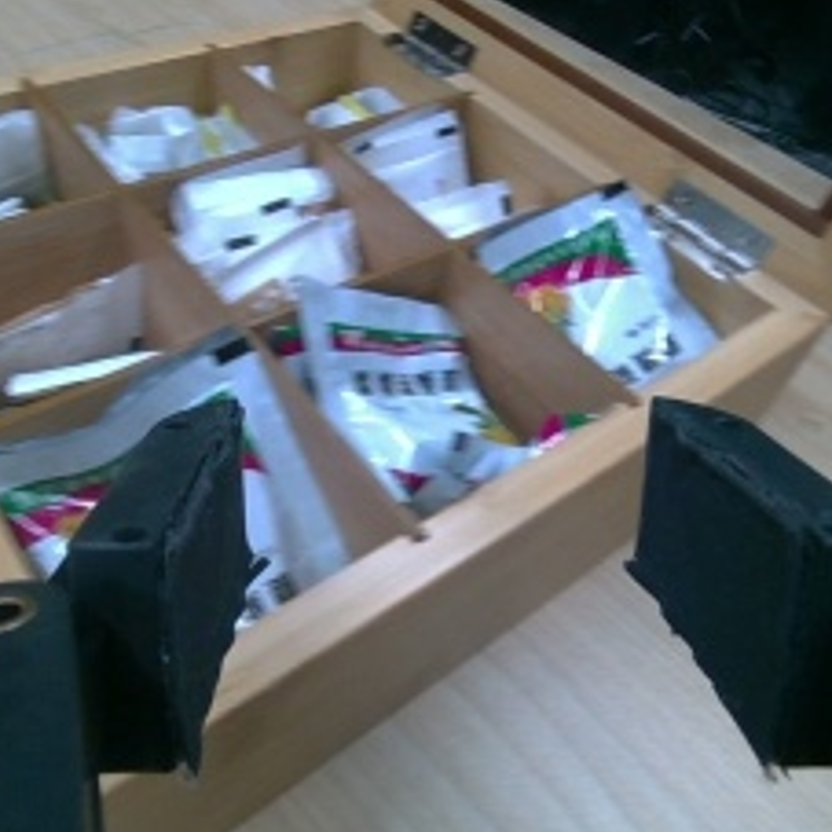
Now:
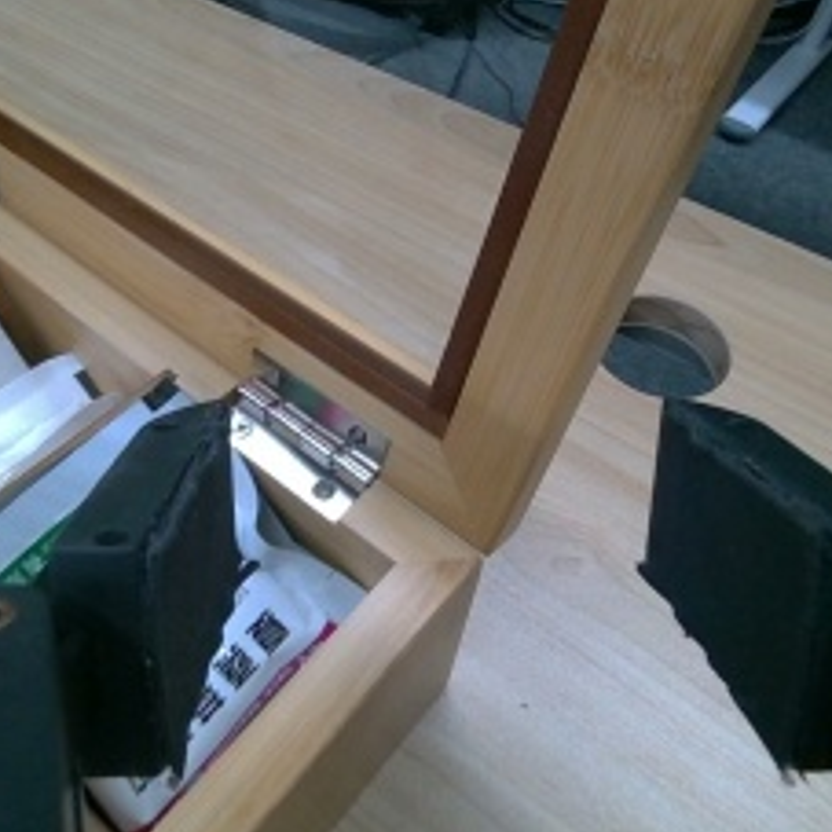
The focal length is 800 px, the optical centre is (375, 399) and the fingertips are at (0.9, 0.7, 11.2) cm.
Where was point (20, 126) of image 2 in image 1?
[506, 27]
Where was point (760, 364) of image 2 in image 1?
out of view
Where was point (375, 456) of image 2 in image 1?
[757, 253]
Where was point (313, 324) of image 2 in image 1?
[729, 166]
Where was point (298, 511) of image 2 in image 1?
[698, 278]
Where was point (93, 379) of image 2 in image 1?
[513, 201]
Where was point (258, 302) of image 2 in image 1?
[688, 147]
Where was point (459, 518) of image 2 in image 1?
[817, 292]
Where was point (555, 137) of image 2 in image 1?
out of view
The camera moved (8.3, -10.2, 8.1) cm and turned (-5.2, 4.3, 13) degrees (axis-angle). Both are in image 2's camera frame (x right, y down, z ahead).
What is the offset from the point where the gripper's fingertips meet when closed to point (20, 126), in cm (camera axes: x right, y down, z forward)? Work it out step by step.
Match in image 1: (506, 27)
Lens distortion: small
With the camera's turn undone = (506, 27) rotated by (5.2, -4.3, -13) degrees = (351, -77)
Parallax in x = 351 - 20 = 331 px
Pixels from centre = 351 - 375 = -24 px
Depth = (focal length · move right - pixels from centre · move ahead) / parallax = (800 · 8.3 - (-24) · 8.1) / 331 = (6640 - (-194.4)) / 331 = 6834.4 / 331 = 20.6 cm
Right of the camera = (x - centre x) · depth / focal length = (20 - 375) · 20.6 / 800 = -9.1 cm
Down from the camera = (y - centre y) · depth / focal length = (126 - 399) · 20.6 / 800 = -7.0 cm
Offset = (right, down, depth) - fingertips = (-9.1, -7.0, 20.6) - (0.9, 0.7, 11.2) = (-10.0, -7.7, 9.4) cm
Is that point where the fingertips would close? no
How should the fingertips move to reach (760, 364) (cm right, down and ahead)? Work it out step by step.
Match in image 1: out of view, so can't triangulate
Depth ≈ 28.3 cm
Right of the camera = (x - centre x) · depth / focal length = (760 - 375) · 28.3 / 800 = 13.6 cm
Down from the camera = (y - centre y) · depth / focal length = (364 - 399) · 28.3 / 800 = -1.2 cm
Offset = (right, down, depth) - fingertips = (13.6, -1.2, 28.3) - (0.9, 0.7, 11.2) = (12.7, -1.9, 17.1) cm
Is that point where the fingertips would close? no
